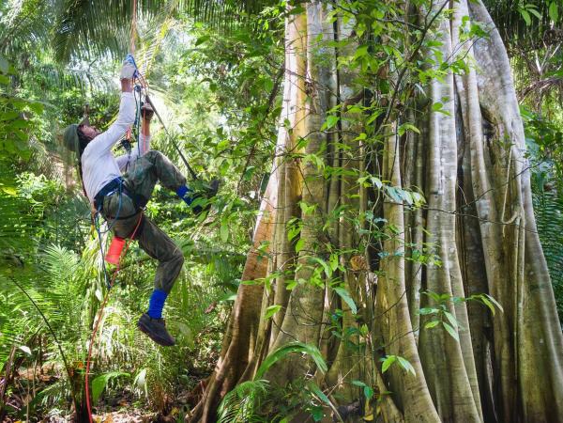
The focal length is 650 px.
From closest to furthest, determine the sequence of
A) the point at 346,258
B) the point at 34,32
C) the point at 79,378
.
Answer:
the point at 346,258, the point at 79,378, the point at 34,32

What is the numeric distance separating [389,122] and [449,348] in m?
1.56

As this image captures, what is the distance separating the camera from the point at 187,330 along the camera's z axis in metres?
5.92

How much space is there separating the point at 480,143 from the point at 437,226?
813 millimetres

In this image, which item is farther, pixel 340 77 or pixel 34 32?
pixel 34 32

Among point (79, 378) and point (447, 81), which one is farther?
point (79, 378)

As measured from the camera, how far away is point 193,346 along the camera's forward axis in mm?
6420

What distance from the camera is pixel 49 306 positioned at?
19.1 feet

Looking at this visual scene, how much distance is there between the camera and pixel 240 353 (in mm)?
5345

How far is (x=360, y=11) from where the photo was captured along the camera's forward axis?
372 cm

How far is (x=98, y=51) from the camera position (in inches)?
426

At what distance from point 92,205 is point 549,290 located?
11.3ft

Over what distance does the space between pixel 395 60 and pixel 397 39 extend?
14cm

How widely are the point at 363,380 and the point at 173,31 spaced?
1287 cm

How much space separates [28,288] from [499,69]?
420cm

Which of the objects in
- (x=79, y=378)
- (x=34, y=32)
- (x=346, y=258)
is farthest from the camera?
(x=34, y=32)

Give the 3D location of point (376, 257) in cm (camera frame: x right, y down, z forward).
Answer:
(68, 32, 463)

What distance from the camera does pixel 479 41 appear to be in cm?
520

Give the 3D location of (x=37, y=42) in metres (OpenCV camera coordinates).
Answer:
(-5.18, -3.57, 13.62)

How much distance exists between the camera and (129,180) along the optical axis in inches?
191

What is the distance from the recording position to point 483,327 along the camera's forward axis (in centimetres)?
483

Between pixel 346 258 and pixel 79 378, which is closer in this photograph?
pixel 346 258

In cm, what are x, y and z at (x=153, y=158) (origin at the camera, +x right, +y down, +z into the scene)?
(-97, -40, 489)
